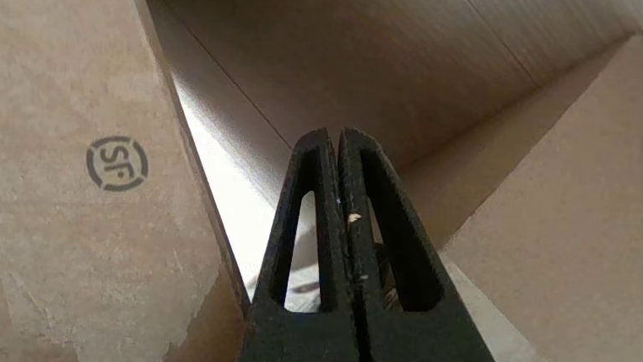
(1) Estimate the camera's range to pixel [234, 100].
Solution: Approximately 40 cm.
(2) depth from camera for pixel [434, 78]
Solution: Approximately 22 cm.
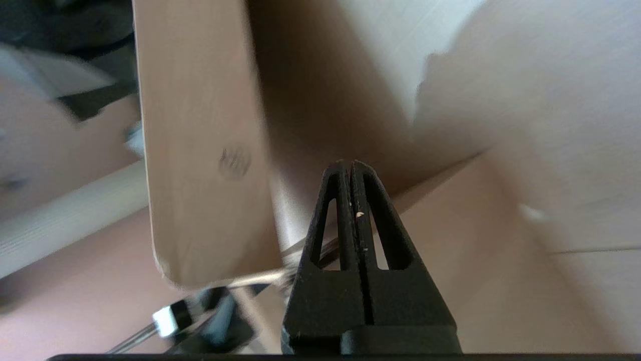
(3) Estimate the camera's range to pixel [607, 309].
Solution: Approximately 16 cm.
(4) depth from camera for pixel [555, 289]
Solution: Approximately 16 cm.
